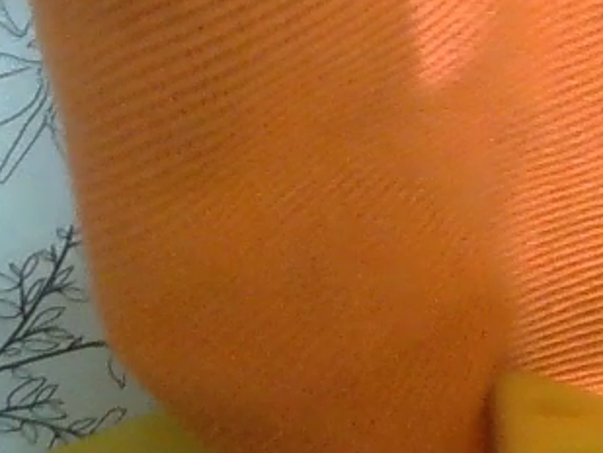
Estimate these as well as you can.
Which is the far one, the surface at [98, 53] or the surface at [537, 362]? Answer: the surface at [537, 362]
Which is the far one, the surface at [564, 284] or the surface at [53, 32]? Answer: the surface at [564, 284]
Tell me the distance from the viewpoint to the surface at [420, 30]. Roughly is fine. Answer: about 8 centimeters
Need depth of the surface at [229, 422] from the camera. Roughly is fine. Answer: about 8 centimeters
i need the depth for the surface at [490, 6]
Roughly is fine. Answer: about 9 centimeters
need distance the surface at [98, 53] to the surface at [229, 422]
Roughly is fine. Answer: about 4 centimeters
